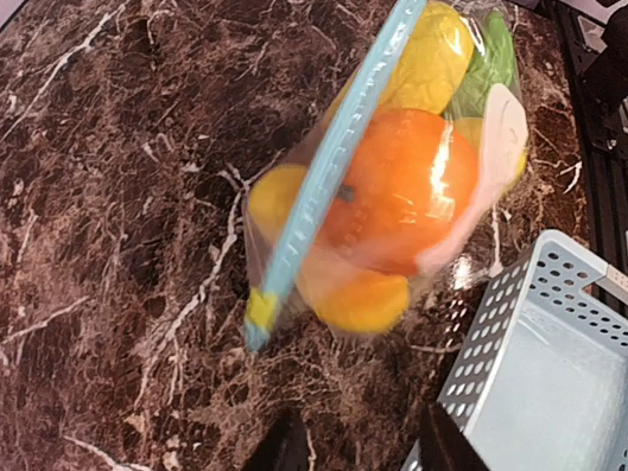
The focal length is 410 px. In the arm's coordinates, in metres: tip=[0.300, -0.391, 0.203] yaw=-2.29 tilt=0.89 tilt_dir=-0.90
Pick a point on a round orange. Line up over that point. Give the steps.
Round orange: pixel (408, 182)
Going straight down, the gripper lands at: (303, 403)
Error right in the image ≈ 0.026 m
Error up in the image ≈ 0.086 m
Image right, in the arm's axes = (cos(yaw), sin(yaw)) = (cos(-2.29), sin(-2.29)) = (-0.659, -0.752)
Image up, in the arm's axes = (-sin(yaw), cos(yaw)) = (0.752, -0.659)
Move = error right × image right + error up × image up = 0.026 × (-0.659, -0.752) + 0.086 × (0.752, -0.659) = (0.048, -0.076) m
Goal = tip + move = (0.300, -0.391) + (0.048, -0.076) = (0.348, -0.467) m
Length of the move = √(0.048² + (-0.076)²) = 0.090 m
Already lined up (within 0.02 m)? 0.090 ≥ 0.02, so no
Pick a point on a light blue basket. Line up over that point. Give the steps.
Light blue basket: pixel (570, 398)
Going straight down, the gripper lands at: (303, 403)
Error right in the image ≈ 0.222 m
Error up in the image ≈ -0.014 m
Image right, in the arm's axes = (cos(yaw), sin(yaw)) = (cos(-2.29), sin(-2.29)) = (-0.659, -0.752)
Image up, in the arm's axes = (-sin(yaw), cos(yaw)) = (0.752, -0.659)
Move = error right × image right + error up × image up = 0.222 × (-0.659, -0.752) + (-0.014) × (0.752, -0.659) = (-0.157, -0.158) m
Goal = tip + move = (0.300, -0.391) + (-0.157, -0.158) = (0.143, -0.549) m
Length of the move = √((-0.157)² + (-0.158)²) = 0.223 m
Already lined up (within 0.02 m)? 0.223 ≥ 0.02, so no
